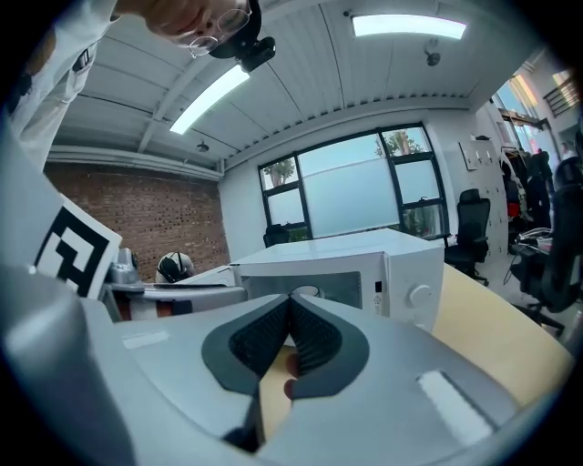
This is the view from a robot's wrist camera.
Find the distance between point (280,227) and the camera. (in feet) 8.3
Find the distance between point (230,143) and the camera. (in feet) 7.8
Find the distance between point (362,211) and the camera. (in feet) 7.5
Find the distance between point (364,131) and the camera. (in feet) 6.7
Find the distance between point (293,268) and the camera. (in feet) 0.9
